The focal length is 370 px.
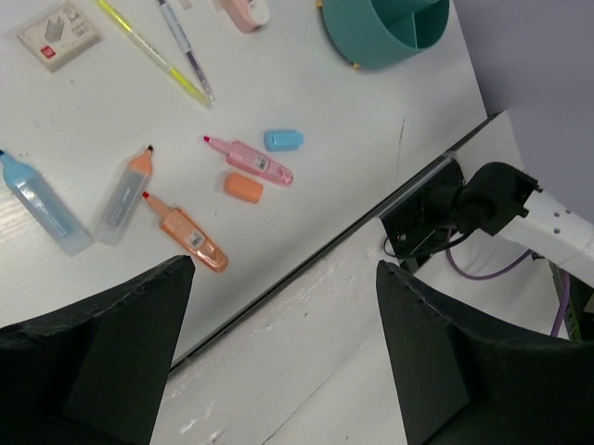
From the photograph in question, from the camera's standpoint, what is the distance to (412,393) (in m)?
0.102

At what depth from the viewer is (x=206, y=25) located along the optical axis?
388 mm

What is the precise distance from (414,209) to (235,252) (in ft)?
0.952

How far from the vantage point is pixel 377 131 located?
525 mm

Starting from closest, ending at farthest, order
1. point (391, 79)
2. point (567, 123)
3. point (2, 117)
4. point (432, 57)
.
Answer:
1. point (2, 117)
2. point (391, 79)
3. point (432, 57)
4. point (567, 123)

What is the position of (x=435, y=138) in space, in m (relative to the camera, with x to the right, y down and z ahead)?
(0.228, -0.143, 0.596)

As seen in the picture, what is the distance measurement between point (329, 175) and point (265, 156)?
101 mm

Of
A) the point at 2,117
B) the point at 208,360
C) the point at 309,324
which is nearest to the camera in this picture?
the point at 2,117

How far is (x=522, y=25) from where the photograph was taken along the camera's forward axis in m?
0.602

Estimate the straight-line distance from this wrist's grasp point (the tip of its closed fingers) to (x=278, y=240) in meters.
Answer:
0.293

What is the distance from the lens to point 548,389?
0.052m

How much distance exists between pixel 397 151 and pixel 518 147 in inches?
13.27

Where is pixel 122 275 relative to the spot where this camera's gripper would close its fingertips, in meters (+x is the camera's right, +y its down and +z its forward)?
(-0.162, 0.032, 0.201)

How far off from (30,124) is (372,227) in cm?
40.4

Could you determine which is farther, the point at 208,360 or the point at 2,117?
the point at 208,360

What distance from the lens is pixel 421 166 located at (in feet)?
1.899

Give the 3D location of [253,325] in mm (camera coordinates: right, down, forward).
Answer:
(-50, 116, 421)

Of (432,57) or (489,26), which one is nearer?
(432,57)

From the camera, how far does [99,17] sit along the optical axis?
1.097 ft

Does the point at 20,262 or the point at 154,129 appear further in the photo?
the point at 154,129

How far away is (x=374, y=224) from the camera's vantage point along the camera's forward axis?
51.8 centimetres

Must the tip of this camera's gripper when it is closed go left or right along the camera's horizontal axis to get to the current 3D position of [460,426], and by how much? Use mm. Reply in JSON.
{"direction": "right", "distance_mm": 40}

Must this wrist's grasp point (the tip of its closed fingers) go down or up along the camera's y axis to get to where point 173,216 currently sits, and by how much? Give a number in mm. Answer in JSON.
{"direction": "up", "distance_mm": 26}

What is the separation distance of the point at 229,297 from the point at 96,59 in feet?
0.885

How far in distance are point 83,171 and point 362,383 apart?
0.444m

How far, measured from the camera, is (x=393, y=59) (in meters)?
0.453

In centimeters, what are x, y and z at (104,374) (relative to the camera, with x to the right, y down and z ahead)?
(-4.5, 3.4, 8.4)
